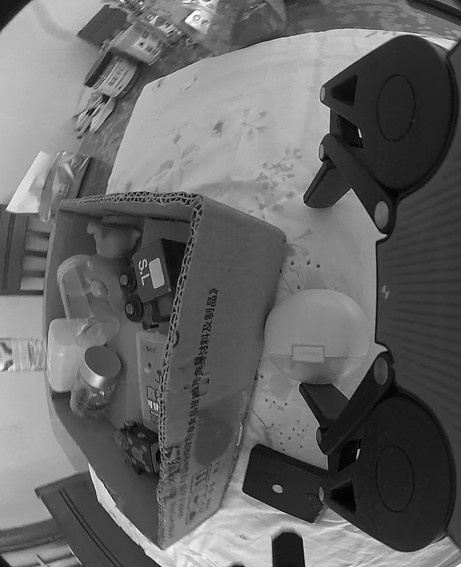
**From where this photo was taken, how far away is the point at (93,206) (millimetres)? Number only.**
179

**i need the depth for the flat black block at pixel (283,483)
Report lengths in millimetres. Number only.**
145

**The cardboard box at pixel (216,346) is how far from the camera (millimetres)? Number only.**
120

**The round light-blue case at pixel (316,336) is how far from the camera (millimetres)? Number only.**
118

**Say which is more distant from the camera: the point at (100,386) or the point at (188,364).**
point at (100,386)

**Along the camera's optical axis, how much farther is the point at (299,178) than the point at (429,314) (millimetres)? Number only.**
113

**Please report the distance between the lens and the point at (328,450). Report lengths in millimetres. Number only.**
76

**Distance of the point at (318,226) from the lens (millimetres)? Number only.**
148

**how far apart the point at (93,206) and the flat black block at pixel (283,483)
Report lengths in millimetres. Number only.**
251

